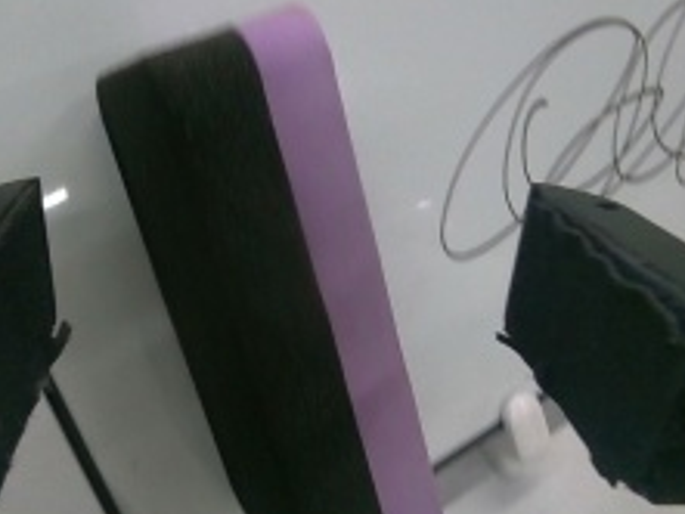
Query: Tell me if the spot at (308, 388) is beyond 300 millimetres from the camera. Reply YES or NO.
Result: NO.
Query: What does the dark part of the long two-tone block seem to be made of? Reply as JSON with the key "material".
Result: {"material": "felt or a similar soft fabric"}
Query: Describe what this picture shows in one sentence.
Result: A long black and purple block, which looks like a board eraser, lies on a shiny pale surface between two dark gripper fingers, with loops of thin grey wire or drawn line at the upper right.
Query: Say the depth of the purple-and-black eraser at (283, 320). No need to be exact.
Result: 116 millimetres.
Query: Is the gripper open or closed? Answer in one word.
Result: Open
